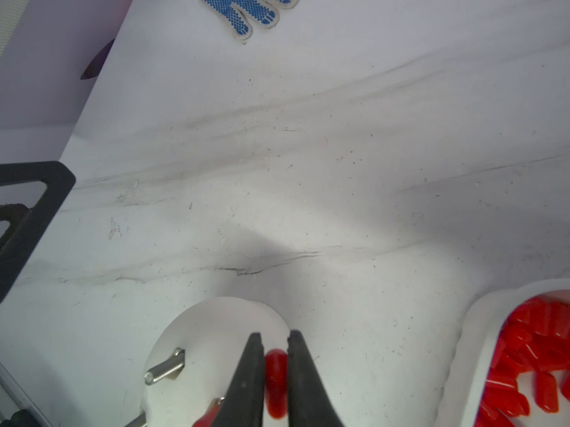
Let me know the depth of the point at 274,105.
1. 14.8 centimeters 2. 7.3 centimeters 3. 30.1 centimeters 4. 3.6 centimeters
3.
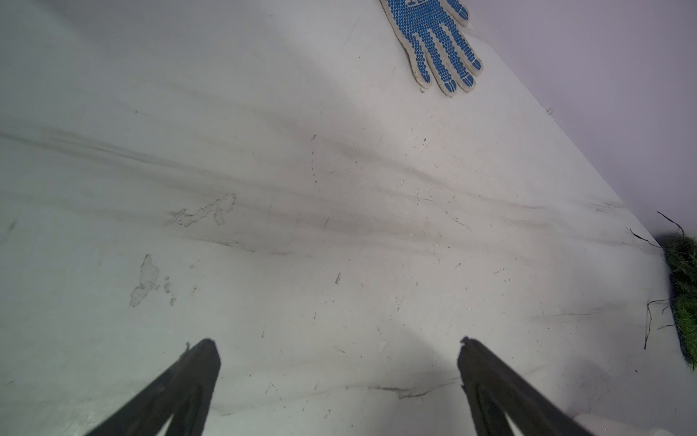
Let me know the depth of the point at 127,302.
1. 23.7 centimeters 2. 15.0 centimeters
2.
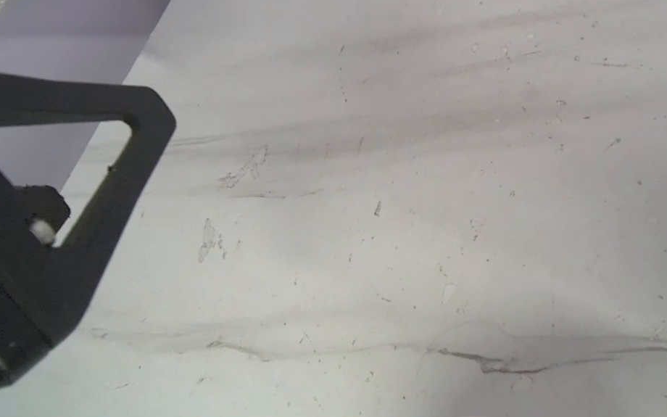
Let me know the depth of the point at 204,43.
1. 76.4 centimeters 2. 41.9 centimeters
2.
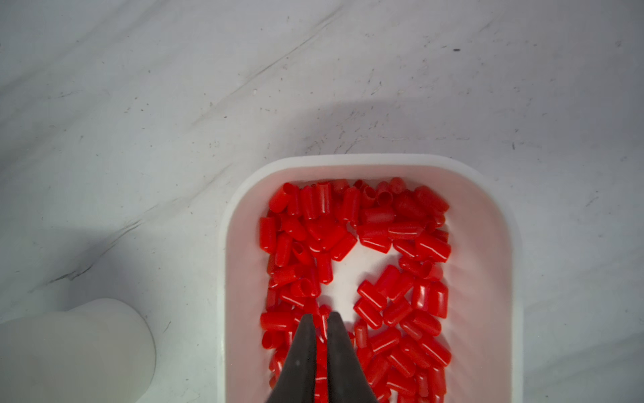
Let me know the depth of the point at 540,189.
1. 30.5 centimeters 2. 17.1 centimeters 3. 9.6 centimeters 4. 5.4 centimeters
2.
